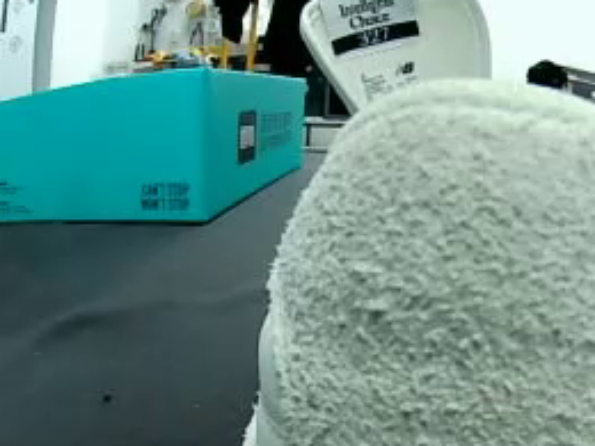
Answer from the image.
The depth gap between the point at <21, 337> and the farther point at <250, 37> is 220.4 cm.
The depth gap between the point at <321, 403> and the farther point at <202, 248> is 31.6 cm.
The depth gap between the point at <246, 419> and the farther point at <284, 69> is 225.7 cm.
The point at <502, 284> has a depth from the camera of 5.7 cm.
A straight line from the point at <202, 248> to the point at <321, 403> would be 32.6 cm long.
